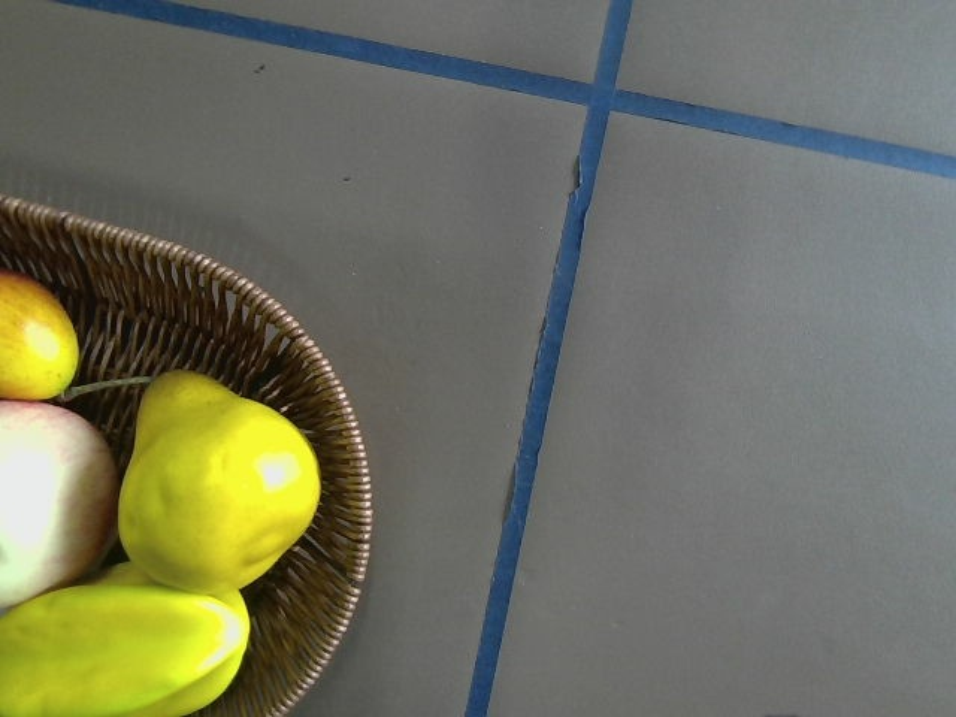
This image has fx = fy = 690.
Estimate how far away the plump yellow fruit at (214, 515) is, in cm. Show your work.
True span ≈ 7.5 cm
Edges: (198, 591), (241, 398)
Apparent span = √((241 - 198)² + (591 - 398)²) = 198 px
Distance = focal length × true span / apparent span = 690 × 7.5 / 198 = 26.1 cm
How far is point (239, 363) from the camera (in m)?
0.310
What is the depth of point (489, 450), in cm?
32.8
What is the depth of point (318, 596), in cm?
29.8
